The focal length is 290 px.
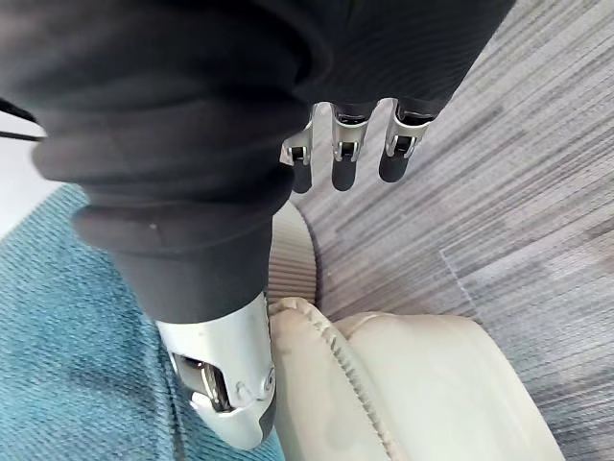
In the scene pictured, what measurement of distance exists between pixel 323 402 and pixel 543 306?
1.514 ft

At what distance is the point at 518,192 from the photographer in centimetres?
50.3

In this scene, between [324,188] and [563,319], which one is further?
[324,188]

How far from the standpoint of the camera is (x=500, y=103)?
0.545 meters

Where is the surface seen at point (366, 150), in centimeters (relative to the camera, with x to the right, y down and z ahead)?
(17.0, -23.4, 74.4)

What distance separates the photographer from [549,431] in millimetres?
420

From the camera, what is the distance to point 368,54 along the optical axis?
0.061m

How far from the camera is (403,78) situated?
72 millimetres

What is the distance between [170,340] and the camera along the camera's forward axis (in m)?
0.070

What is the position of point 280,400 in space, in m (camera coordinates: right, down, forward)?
(-0.012, 0.098, 0.179)

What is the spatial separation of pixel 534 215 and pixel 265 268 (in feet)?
1.880

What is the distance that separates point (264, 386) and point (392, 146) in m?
0.137

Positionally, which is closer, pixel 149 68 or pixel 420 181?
pixel 149 68

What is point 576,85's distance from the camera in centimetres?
47.0

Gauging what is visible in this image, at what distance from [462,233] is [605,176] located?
212 mm

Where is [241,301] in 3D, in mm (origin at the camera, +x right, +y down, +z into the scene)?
(-14, 15, 71)

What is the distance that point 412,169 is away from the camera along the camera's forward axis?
2.117ft

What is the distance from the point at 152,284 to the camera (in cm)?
6.3

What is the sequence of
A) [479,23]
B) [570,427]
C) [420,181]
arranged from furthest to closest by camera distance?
[420,181] > [570,427] > [479,23]

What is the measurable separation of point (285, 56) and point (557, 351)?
0.589 meters

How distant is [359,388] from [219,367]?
159 millimetres

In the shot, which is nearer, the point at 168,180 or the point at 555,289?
the point at 168,180

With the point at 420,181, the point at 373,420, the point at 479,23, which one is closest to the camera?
the point at 479,23
